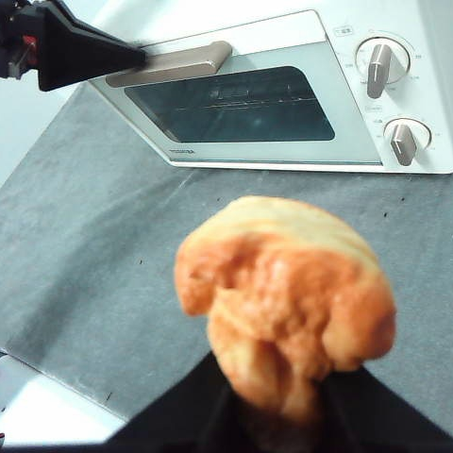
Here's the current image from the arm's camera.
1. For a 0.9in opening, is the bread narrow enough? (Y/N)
N
